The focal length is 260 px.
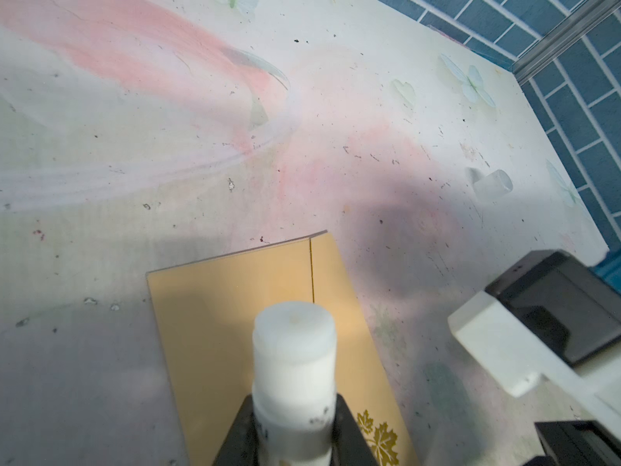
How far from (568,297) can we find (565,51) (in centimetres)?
70.3

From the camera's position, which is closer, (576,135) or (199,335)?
(199,335)

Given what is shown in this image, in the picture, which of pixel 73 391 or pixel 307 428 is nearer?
pixel 307 428

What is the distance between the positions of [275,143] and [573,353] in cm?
17.8

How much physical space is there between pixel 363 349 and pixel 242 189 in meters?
0.116

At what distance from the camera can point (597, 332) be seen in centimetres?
8.8

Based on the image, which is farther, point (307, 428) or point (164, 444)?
point (164, 444)

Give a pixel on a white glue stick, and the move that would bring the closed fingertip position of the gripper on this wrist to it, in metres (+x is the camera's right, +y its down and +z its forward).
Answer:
(294, 346), offset (0.004, -0.032, -0.027)

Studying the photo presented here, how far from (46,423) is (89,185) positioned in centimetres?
9.4

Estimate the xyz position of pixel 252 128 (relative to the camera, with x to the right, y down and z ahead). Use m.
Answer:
(-0.042, -0.067, 0.184)

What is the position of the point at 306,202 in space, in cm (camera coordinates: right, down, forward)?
(-0.4, -1.8, 18.1)

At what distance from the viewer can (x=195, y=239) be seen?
13.4 cm

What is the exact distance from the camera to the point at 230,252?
14.0 centimetres

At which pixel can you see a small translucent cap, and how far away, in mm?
(494, 186), 297 mm

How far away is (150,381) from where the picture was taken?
0.100 meters

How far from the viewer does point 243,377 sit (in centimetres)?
11.7

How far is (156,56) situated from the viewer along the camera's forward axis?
0.555ft

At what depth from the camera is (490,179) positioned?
0.982 ft

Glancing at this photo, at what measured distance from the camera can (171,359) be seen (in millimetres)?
107
